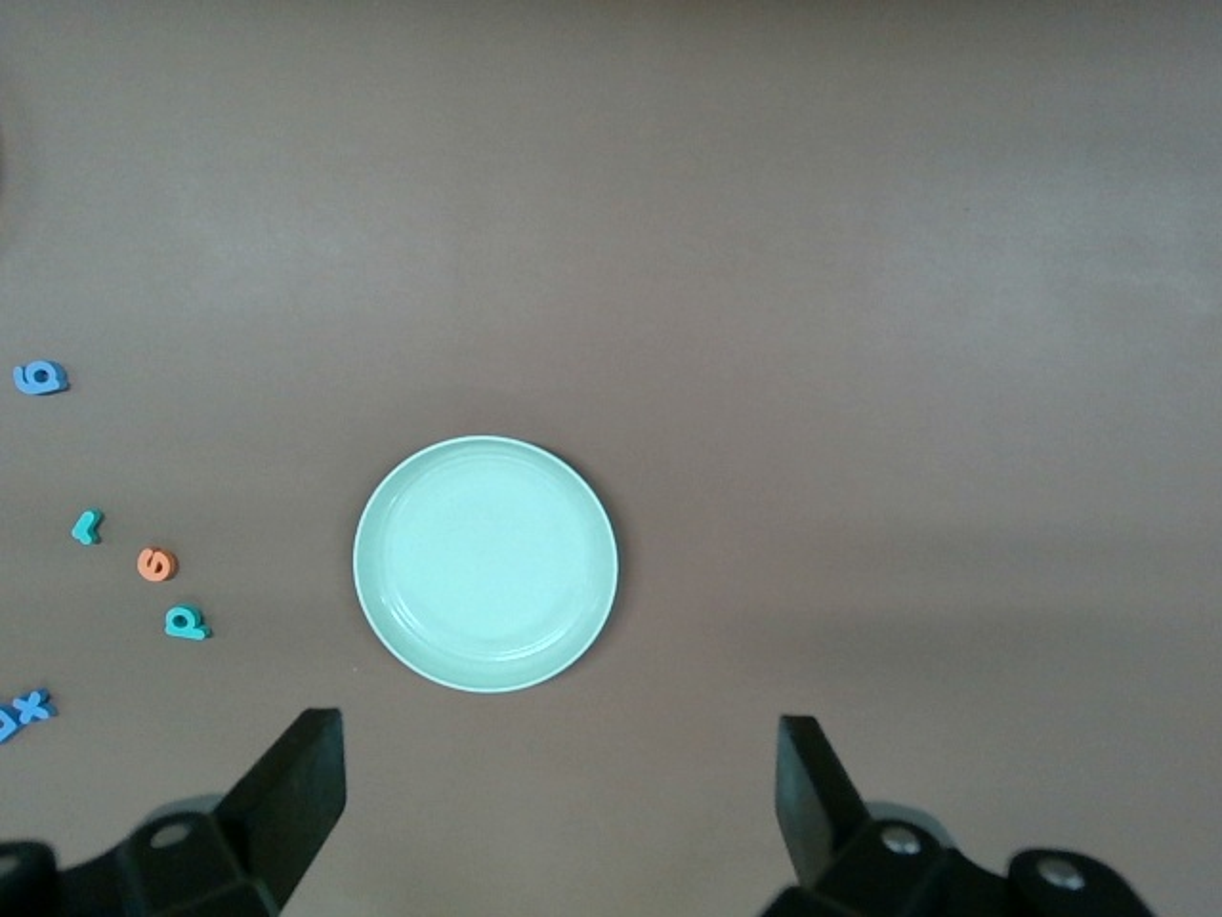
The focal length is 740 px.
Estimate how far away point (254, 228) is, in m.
0.547
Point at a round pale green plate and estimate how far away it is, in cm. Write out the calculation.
Location: (485, 568)
Opposite edges: (354, 563), (615, 563)
Size in the image = 615 - 354 = 261 px
Actual size ≈ 19.8 cm
Depth = focal length × actual size / size in the image = 740 × 19.8 / 261 = 56.1 cm
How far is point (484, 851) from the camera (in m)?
0.614
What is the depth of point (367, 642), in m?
0.591
